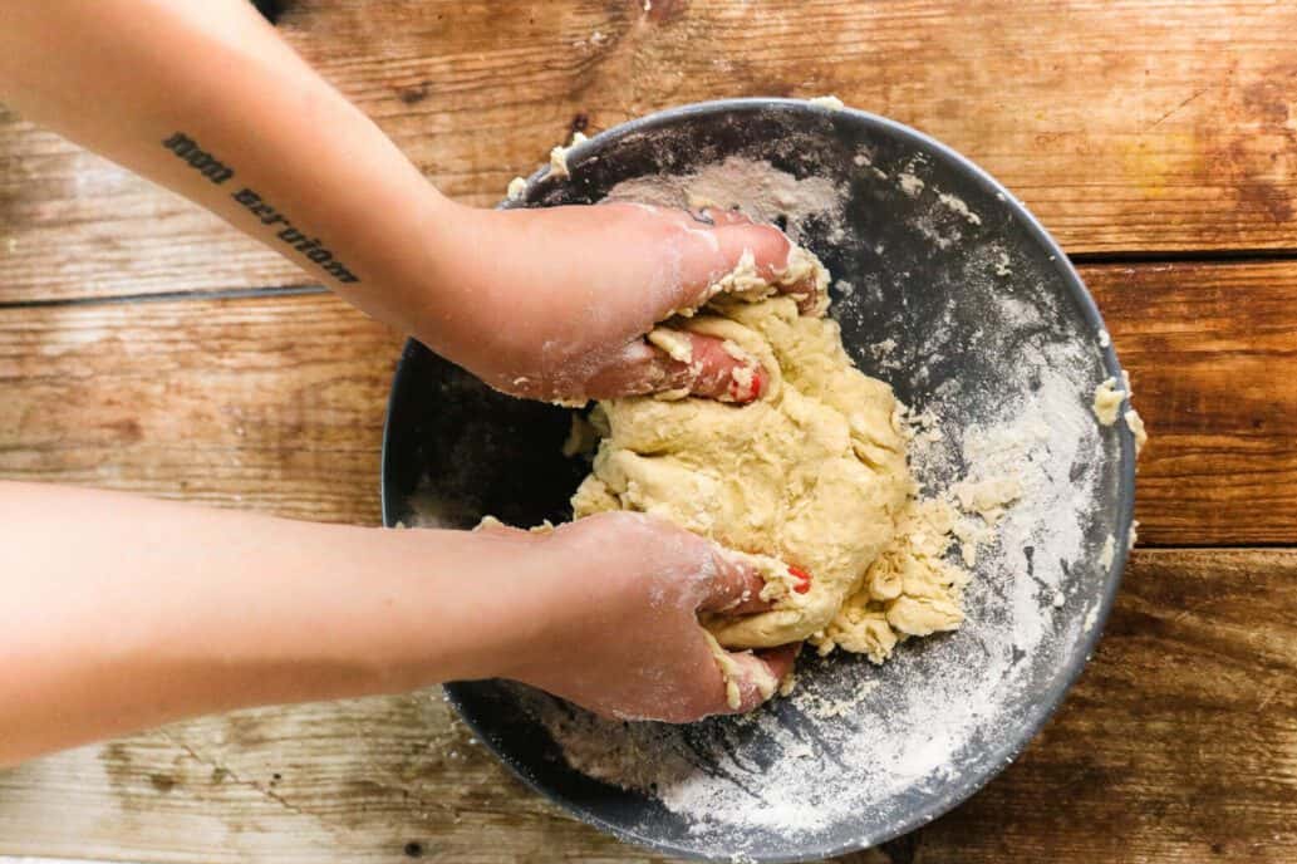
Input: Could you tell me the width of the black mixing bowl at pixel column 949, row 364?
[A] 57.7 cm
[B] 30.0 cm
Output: B
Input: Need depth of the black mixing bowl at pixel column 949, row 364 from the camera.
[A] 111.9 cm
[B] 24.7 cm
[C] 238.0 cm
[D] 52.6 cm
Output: D
